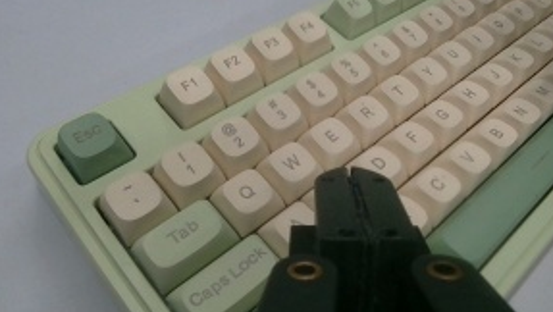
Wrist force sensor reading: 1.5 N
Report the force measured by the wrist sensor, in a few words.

1.5 N

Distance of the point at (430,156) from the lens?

around 15 centimetres

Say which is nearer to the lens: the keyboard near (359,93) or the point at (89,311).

the point at (89,311)

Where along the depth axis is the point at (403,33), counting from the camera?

around 18 centimetres

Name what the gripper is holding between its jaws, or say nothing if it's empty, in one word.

Nothing

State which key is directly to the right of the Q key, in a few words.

The W key

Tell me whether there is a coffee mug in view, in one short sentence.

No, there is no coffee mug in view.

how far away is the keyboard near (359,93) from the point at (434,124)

around 3 centimetres

